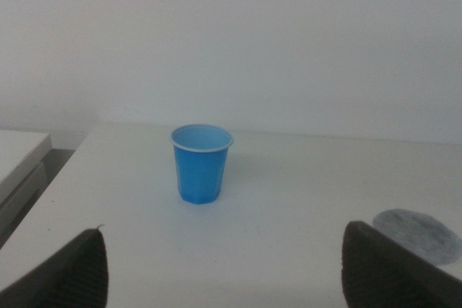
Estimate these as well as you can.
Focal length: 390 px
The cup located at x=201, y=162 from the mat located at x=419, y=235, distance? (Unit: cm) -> About 25.0 cm.
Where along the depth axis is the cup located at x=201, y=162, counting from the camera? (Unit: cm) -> Estimated at 42.0 cm.
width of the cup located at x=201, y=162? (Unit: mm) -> About 56 mm.
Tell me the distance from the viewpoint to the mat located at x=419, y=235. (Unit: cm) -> Estimated at 42.3 cm.
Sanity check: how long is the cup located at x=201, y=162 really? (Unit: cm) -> It's about 9.5 cm long.
